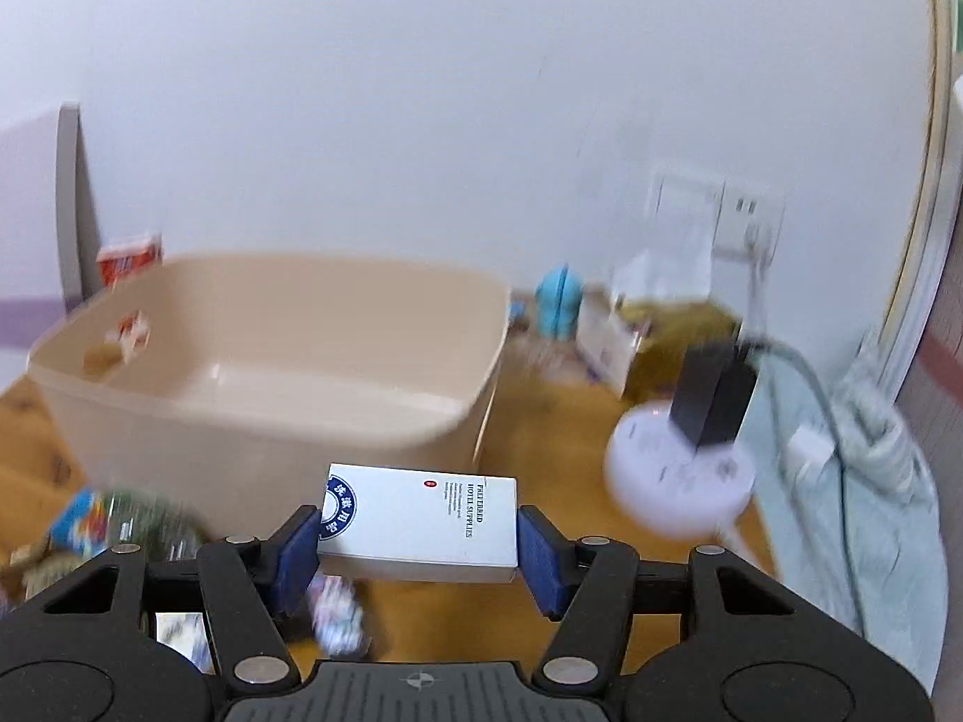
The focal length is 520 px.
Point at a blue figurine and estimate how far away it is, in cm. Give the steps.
Position in the image: (561, 303)
Opposite edges: (550, 339), (564, 265)
Size in the image = √((564 − 550)² + (339 − 265)²) = 75 px
Actual size ≈ 7.8 cm
Distance from the camera = focal length × actual size / size in the image = 520 × 7.8 / 75 = 54.1 cm
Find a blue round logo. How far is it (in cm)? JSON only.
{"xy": [345, 505], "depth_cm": 13.4}
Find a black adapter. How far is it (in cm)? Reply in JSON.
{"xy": [711, 394], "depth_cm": 30.4}
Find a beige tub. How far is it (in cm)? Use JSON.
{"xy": [277, 358], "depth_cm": 44.5}
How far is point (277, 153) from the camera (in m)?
0.582
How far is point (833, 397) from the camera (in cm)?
49.2
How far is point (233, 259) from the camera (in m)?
0.407
